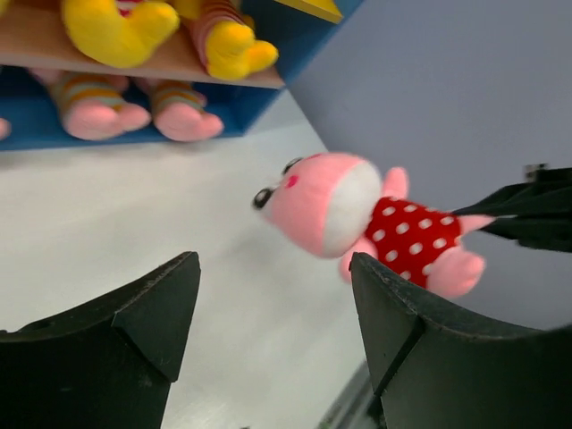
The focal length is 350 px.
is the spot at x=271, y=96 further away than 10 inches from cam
yep
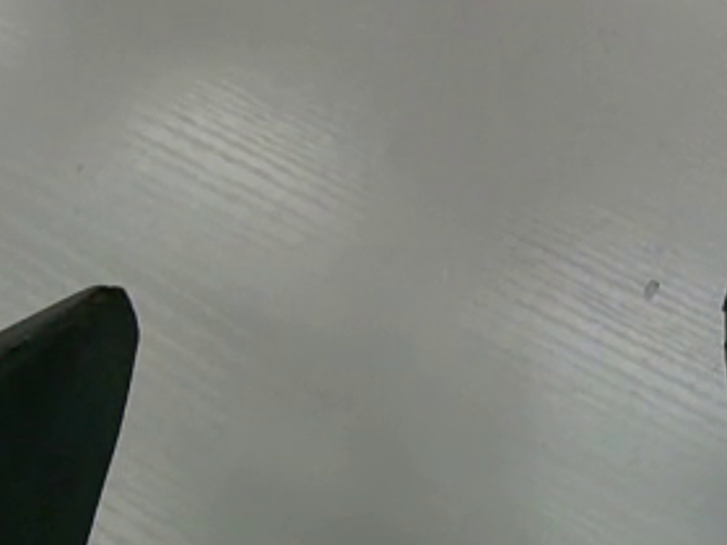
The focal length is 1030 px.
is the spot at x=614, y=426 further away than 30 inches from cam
nope
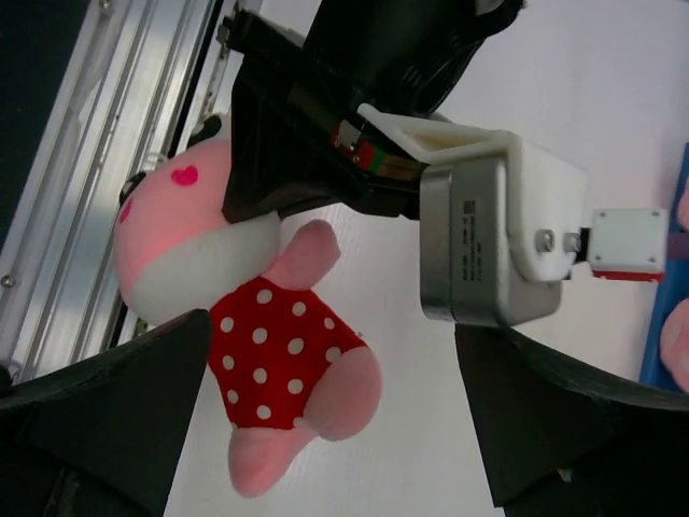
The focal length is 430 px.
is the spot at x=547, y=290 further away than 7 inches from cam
nope
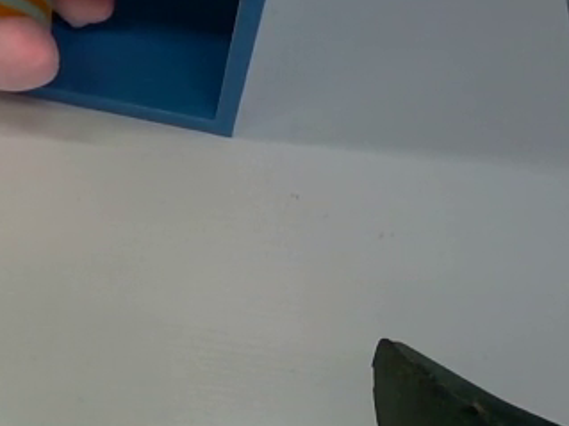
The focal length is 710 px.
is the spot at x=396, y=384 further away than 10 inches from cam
nope
